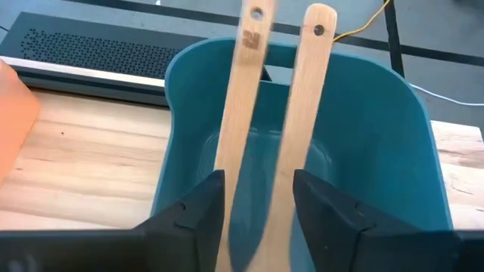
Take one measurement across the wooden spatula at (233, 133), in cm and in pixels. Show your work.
Physical size ~ 1.6 cm
Edge pixels: (220, 131), (247, 135)
Apparent size = sqrt((247 - 220)**2 + (135 - 131)**2) = 27 px
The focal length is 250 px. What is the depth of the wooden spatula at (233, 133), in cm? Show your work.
Depth = focal length * physical size / apparent size = 250 * 1.6 / 27 = 14.8 cm
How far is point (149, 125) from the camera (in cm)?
27.7
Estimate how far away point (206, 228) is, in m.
0.069
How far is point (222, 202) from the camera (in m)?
0.093
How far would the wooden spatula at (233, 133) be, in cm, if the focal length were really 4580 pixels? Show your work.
Depth = focal length * physical size / apparent size = 4580 * 1.6 / 27 = 271.4 cm
